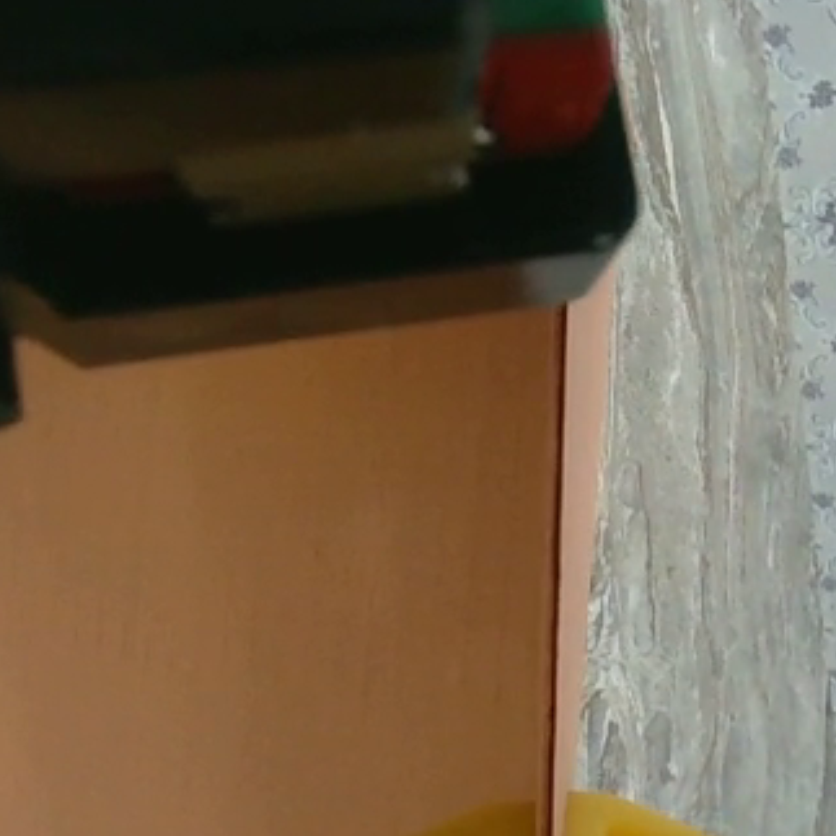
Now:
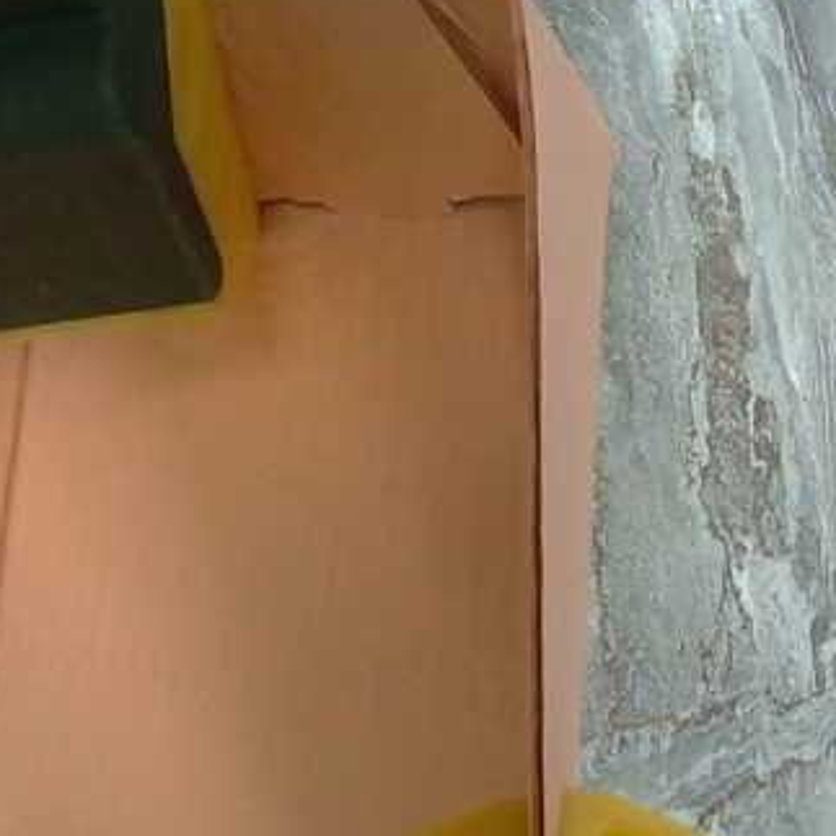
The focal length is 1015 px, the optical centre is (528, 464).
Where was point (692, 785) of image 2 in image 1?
hidden
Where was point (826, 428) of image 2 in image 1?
[612, 381]
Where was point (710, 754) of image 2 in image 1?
hidden
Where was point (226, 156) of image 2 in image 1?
moved
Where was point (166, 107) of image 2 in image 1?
moved
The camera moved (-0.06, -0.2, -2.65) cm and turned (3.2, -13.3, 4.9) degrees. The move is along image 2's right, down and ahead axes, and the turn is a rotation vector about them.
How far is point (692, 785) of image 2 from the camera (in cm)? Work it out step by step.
In image 1: hidden, so can't triangulate
Estimated depth ≈ 27.6 cm
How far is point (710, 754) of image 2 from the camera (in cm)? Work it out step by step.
In image 1: hidden, so can't triangulate
Estimated depth ≈ 28.2 cm
